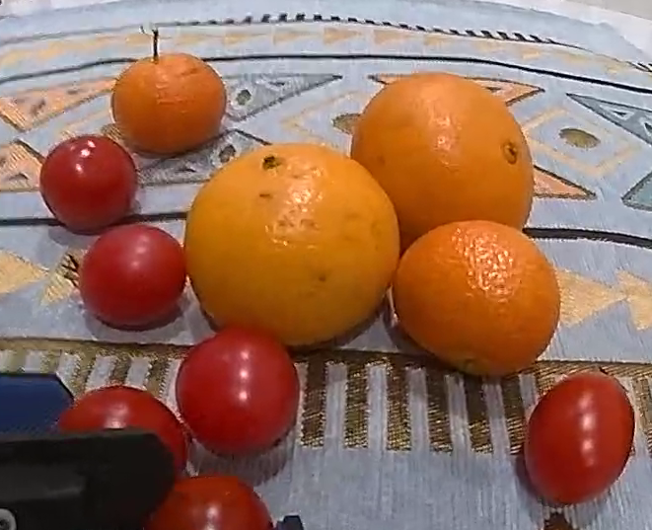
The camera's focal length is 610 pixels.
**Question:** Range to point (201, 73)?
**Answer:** 23 centimetres.

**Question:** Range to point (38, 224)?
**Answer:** 20 centimetres.

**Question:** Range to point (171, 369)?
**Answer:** 16 centimetres.

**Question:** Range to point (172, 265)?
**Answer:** 16 centimetres.

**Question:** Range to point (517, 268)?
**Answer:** 14 centimetres.

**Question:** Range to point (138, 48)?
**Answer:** 31 centimetres.

